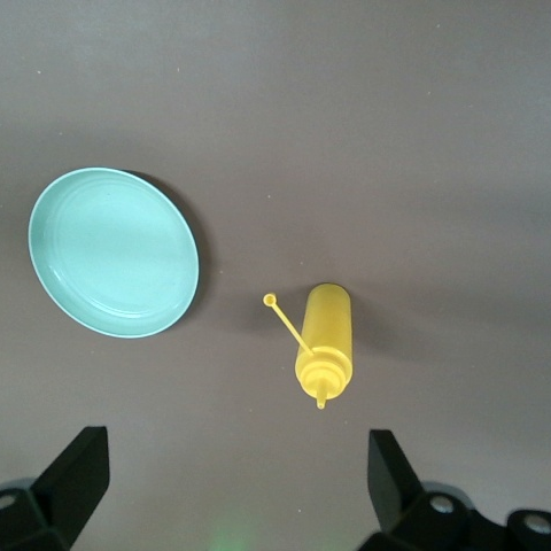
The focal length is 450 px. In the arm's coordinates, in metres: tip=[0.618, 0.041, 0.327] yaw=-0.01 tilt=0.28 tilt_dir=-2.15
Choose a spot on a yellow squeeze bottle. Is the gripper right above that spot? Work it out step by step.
Yellow squeeze bottle: at (323, 367)
Going straight down, the gripper lands at: (305, 227)
Offset right in the image ≈ 0.026 m
Offset up in the image ≈ -0.081 m
Image right, in the arm's axes = (cos(yaw), sin(yaw)) = (cos(-0.01), sin(-0.01)) = (1.000, -0.010)
Image up, in the arm's axes = (-sin(yaw), cos(yaw)) = (0.010, 1.000)
Move = offset right × image right + offset up × image up = 0.026 × (1.000, -0.010) + (-0.081) × (0.010, 1.000) = (0.025, -0.081) m
New position = tip + move = (0.618, 0.041) + (0.025, -0.081) = (0.643, -0.040) m
Distance to move = √(0.025² + (-0.081)²) = 0.085 m
Lined up (within 0.02 m)? 0.085 ≥ 0.02, so no
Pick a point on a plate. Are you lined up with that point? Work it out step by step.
Plate: at (111, 246)
Going straight down, the gripper lands at: (305, 227)
Offset right in the image ≈ -0.219 m
Offset up in the image ≈ -0.027 m
Image right, in the arm's axes = (cos(yaw), sin(yaw)) = (cos(-0.01), sin(-0.01)) = (1.000, -0.010)
Image up, in the arm's axes = (-sin(yaw), cos(yaw)) = (0.010, 1.000)
Move = offset right × image right + offset up × image up = -0.219 × (1.000, -0.010) + (-0.027) × (0.010, 1.000) = (-0.219, -0.025) m
New position = tip + move = (0.618, 0.041) + (-0.219, -0.025) = (0.399, 0.016) m
Distance to move = √((-0.219)² + (-0.025)²) = 0.220 m
Lined up (within 0.02 m)? 0.220 ≥ 0.02, so no
